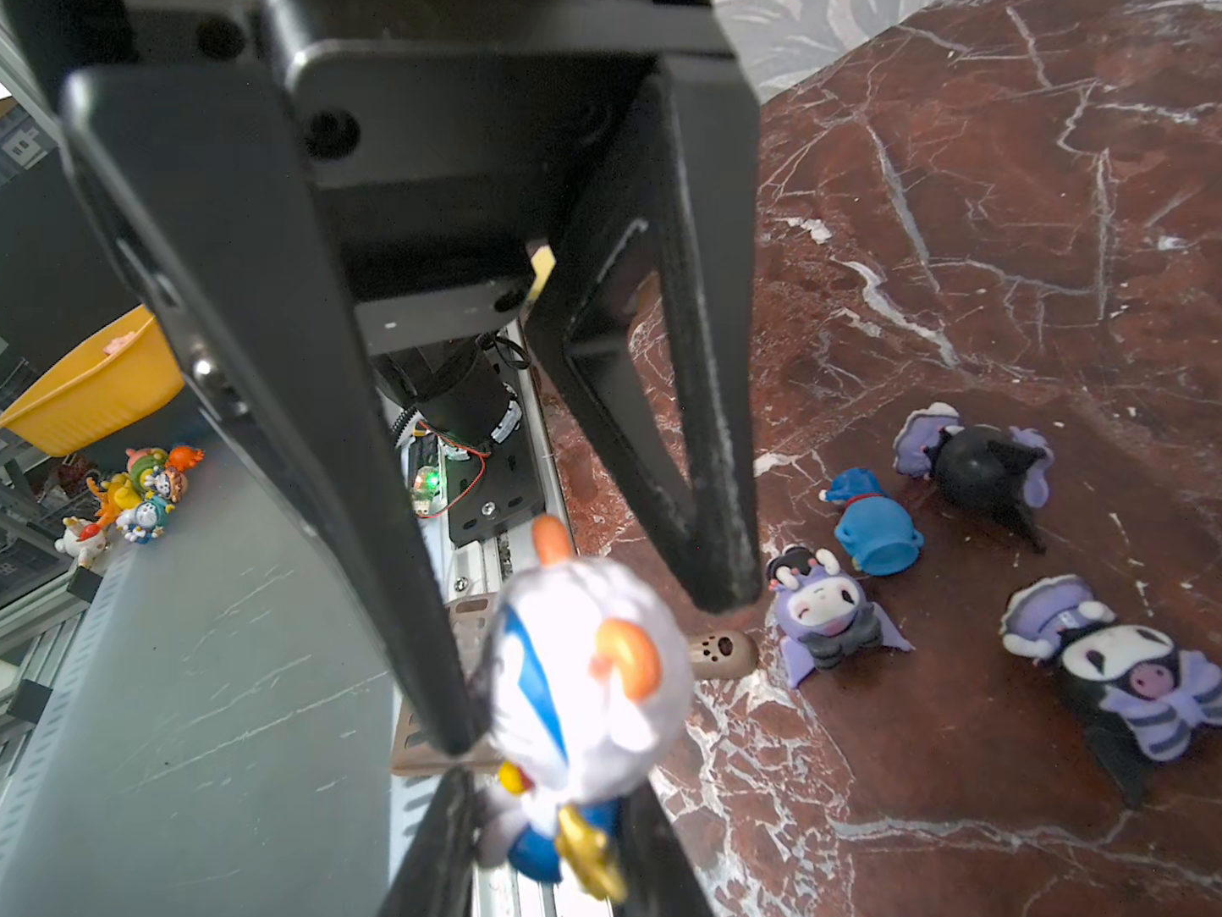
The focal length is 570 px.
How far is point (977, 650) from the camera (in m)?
0.231
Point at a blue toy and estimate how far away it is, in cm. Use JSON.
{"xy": [876, 527], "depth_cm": 25.2}
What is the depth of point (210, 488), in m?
0.615
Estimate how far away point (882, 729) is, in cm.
23.0
